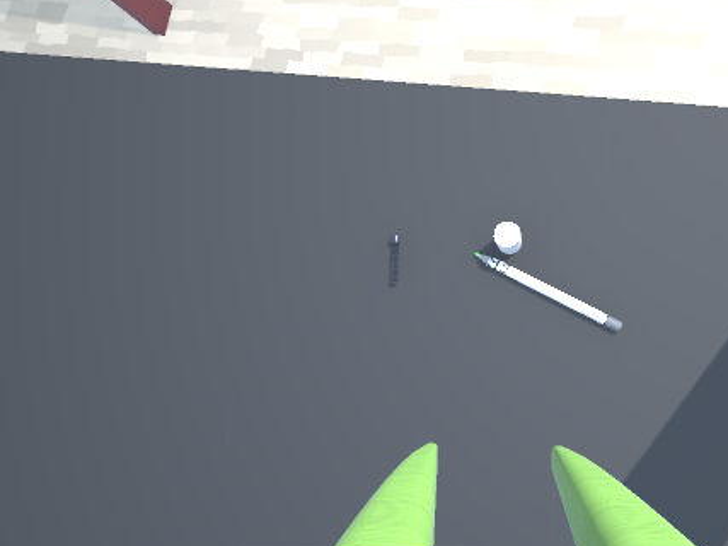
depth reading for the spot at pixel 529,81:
1262 mm
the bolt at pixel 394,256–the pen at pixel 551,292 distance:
132 mm
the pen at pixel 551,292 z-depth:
377 mm
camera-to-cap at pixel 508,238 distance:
371 mm
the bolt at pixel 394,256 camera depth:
426 mm
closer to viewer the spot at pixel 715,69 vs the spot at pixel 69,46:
The spot at pixel 715,69
